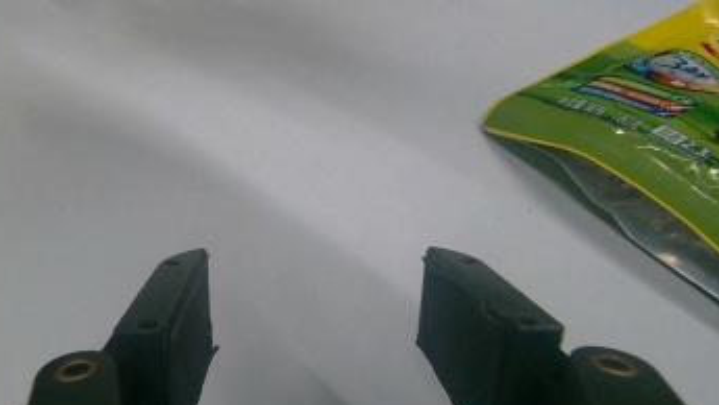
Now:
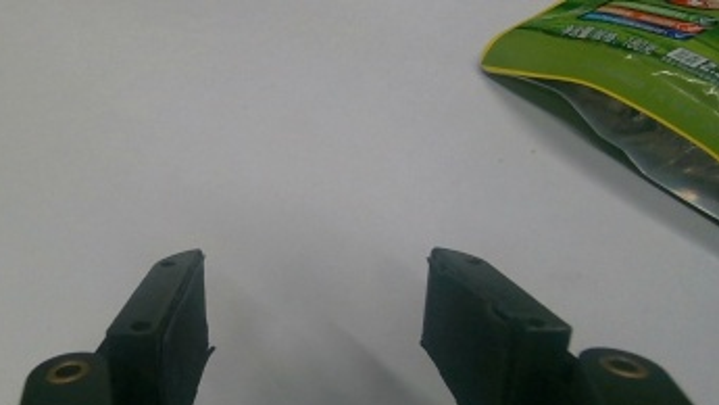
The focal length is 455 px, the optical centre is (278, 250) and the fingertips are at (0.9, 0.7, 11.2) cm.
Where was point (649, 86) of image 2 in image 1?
[635, 159]
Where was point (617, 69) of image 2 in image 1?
[607, 141]
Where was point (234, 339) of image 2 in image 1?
[239, 350]
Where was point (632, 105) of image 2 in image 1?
[620, 176]
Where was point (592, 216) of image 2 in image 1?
[582, 274]
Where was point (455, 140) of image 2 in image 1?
[457, 196]
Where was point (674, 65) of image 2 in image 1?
[658, 141]
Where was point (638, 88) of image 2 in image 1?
[625, 160]
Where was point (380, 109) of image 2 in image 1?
[388, 162]
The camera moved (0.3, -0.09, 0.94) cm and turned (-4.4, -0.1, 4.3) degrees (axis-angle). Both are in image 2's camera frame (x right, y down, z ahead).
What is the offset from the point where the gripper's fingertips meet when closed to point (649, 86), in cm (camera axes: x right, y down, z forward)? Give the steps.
Same point in image 1: (635, 159)
Lens distortion: small
Corrected for the turn = (635, 159) rotated by (4.4, 0.1, -4.3) degrees = (634, 94)
Parallax in x = 634 - 649 = -15 px
Pixels from centre = 634 - 278 = 356 px
Depth = (focal length · move right - pixels from centre · move ahead) / parallax = (455 · 0.3 - 356 · 0.94) / (-15) = (136.5 - 334.64) / (-15) = -198.14 / (-15) = 13.2 cm
Right of the camera ≈ 10.9 cm
Down from the camera ≈ -4.8 cm
Offset = (right, down, depth) - fingertips = (10.9, -4.8, 13.2) - (0.9, 0.7, 11.2) = (10.0, -5.5, 2.0) cm
Between the fingers? no
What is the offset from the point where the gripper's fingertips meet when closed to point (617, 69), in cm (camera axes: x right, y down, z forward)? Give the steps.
Same point in image 1: (607, 141)
Lens distortion: small
Corrected for the turn = (607, 141) rotated by (4.4, 0.1, -4.3) degrees = (605, 78)
Parallax in x = 605 - 617 = -12 px
Pixels from centre = 605 - 278 = 327 px
Depth = (focal length · move right - pixels from centre · move ahead) / parallax = (455 · 0.3 - 327 · 0.94) / (-12) = (136.5 - 307.38) / (-12) = -170.88 / (-12) = 14.2 cm
Right of the camera = (x - centre x) · depth / focal length = (617 - 278) · 14.2 / 455 = 10.6 cm
Down from the camera = (y - centre y) · depth / focal length = (69 - 250) · 14.2 / 455 = -5.6 cm
Offset = (right, down, depth) - fingertips = (10.6, -5.6, 14.2) - (0.9, 0.7, 11.2) = (9.7, -6.3, 3.0) cm
Between the fingers? no
